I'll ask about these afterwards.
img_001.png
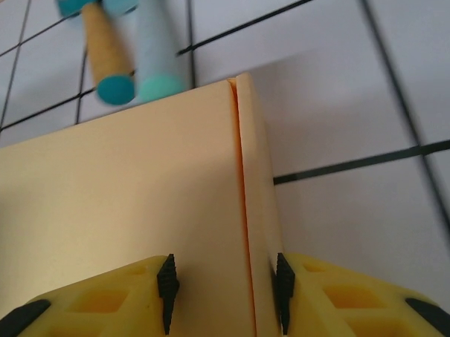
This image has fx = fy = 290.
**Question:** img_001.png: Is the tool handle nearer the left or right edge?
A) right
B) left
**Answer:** B

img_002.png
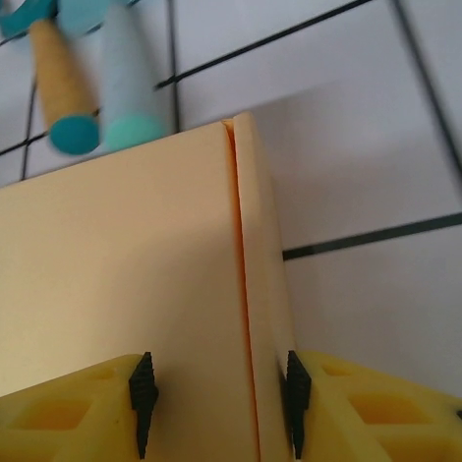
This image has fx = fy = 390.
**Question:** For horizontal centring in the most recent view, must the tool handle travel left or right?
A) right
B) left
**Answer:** A

